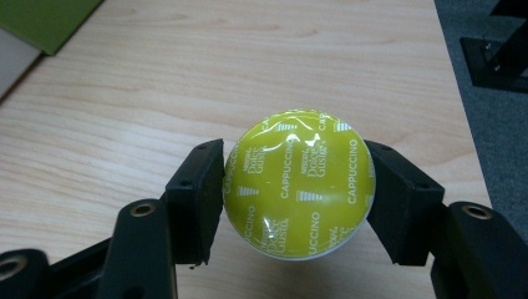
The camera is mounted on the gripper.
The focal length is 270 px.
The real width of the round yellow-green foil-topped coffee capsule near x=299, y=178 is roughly 4.7 cm.
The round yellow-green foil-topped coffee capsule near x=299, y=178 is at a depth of 8.1 cm.
